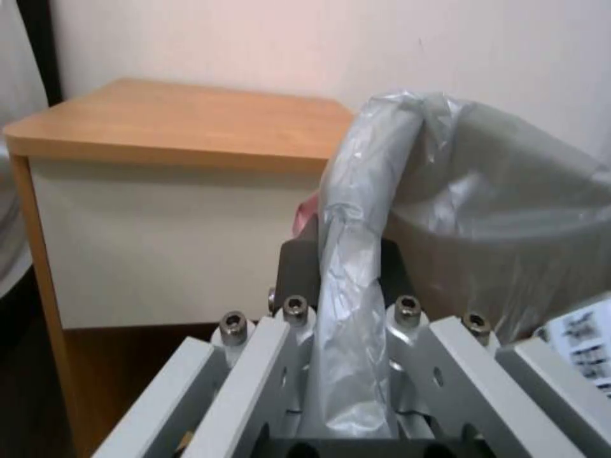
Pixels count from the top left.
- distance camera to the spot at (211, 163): 11 in
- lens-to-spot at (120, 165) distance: 11 in
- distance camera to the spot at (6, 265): 13 in
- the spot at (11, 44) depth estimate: 16 in
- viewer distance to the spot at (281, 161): 11 in
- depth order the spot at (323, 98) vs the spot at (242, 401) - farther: the spot at (323, 98)
